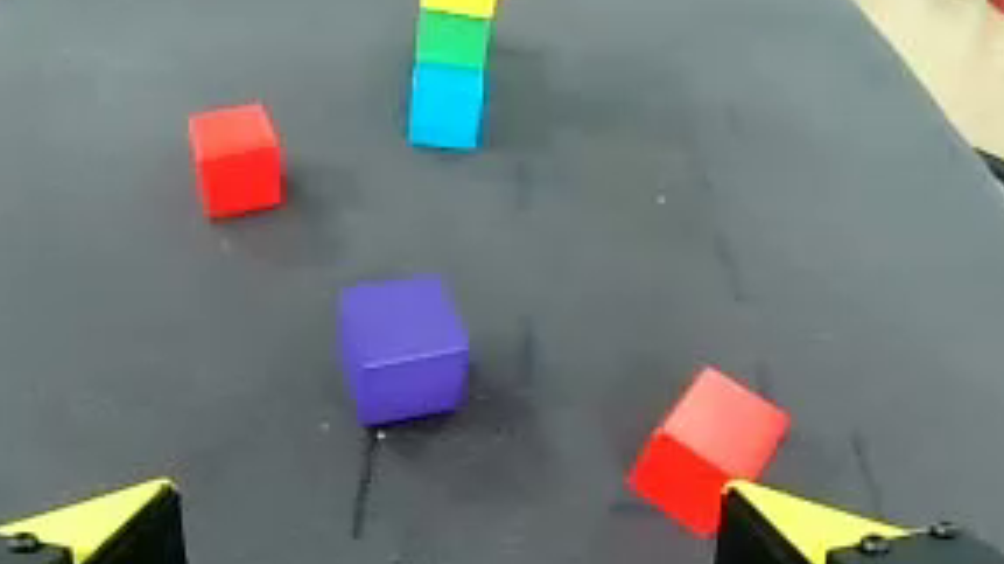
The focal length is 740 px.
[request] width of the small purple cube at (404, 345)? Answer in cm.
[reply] I'd put it at 3.4 centimetres.
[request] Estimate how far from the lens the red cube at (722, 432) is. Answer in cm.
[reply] 18.3 centimetres, roughly.
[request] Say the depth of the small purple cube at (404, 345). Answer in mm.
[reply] 197 millimetres from the camera.
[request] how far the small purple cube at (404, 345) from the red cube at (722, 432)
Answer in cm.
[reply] roughly 8.8 centimetres
